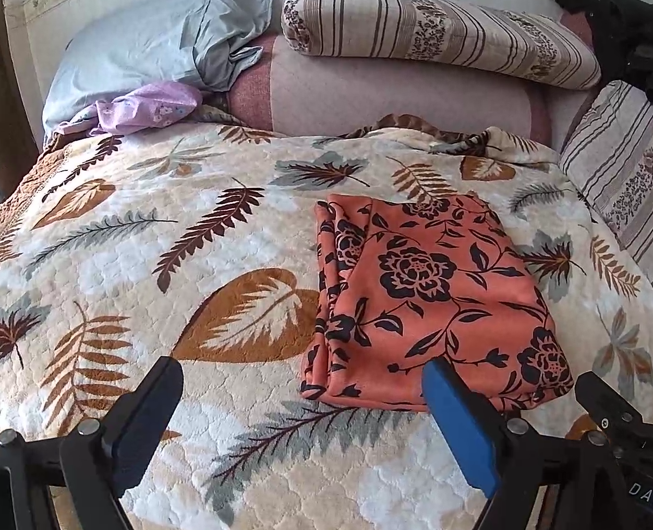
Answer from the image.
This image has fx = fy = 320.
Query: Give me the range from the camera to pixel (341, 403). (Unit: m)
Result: 0.228 meters
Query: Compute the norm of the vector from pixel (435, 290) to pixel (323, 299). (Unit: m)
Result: 0.106 meters
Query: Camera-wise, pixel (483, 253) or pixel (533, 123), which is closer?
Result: pixel (483, 253)
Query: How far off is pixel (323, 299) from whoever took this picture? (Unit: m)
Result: 0.291 meters
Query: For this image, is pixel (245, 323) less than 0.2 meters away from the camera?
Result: no
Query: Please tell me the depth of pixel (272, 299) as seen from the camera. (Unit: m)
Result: 0.317 meters
